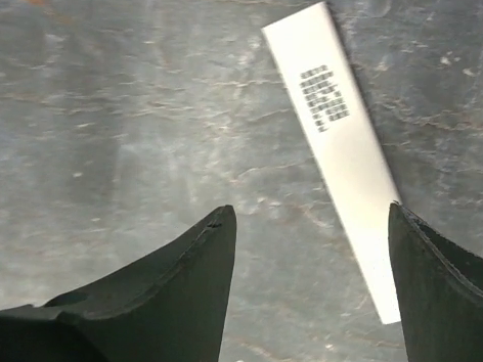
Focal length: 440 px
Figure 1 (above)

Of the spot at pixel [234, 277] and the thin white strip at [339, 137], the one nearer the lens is the thin white strip at [339, 137].
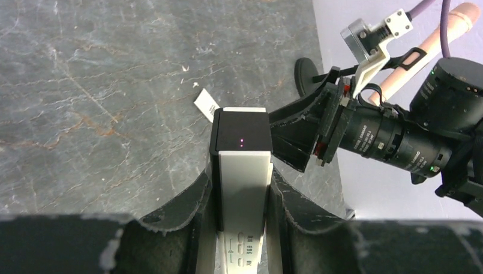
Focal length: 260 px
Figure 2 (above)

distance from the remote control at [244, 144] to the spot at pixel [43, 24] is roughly 0.232 m
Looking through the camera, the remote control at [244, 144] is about 0.099 m away.
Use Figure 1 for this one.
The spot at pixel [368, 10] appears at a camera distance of 0.173 m.
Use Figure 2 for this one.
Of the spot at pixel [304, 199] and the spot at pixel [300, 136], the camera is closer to the spot at pixel [304, 199].
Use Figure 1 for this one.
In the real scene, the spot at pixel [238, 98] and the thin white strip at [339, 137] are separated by 0.050 m, point to point.
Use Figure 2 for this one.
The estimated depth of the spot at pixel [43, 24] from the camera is 0.221 m.
